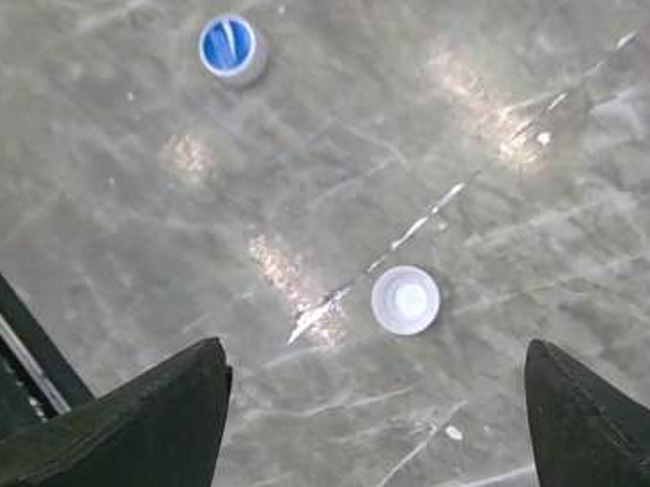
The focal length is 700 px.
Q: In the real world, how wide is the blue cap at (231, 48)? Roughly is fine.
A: That'd be about 3 cm.
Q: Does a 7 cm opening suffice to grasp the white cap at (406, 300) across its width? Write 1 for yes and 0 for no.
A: 1
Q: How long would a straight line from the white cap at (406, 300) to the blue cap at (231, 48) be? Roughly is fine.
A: roughly 15 cm
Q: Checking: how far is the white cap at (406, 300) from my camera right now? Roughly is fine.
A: Somewhere near 32 cm.
